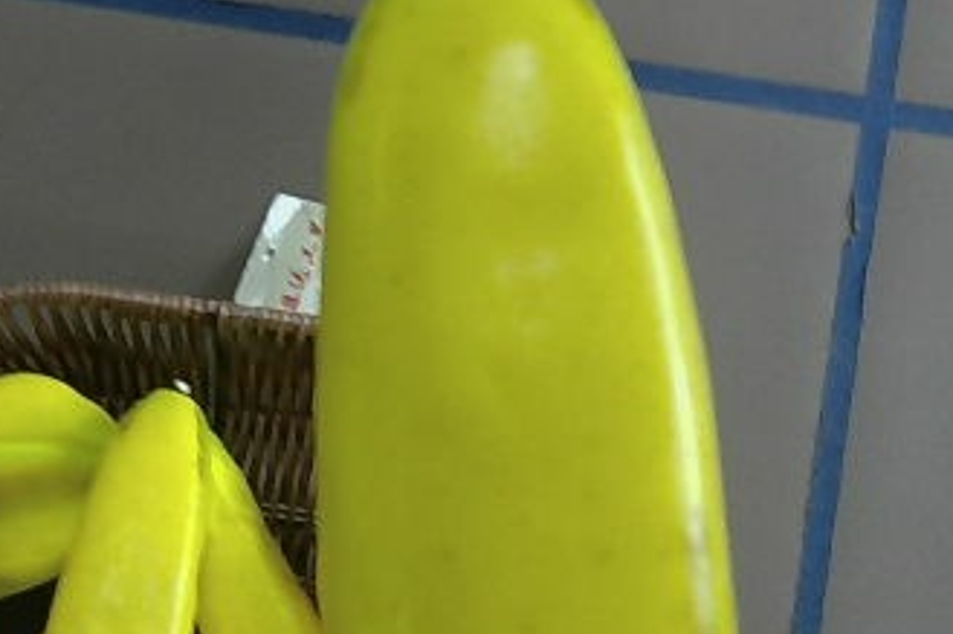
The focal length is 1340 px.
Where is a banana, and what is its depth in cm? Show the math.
Location: (525, 597)
Opposite edges: (320, 454), (713, 418)
Size in the image = √((713 − 320)² + (454 − 418)²) = 395 px
Physical size ≈ 4.0 cm
Distance = focal length × physical size / size in the image = 1340 × 4.0 / 395 = 13.6 cm
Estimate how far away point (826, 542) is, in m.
0.47
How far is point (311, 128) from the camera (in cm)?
46.7
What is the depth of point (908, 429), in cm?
46.8
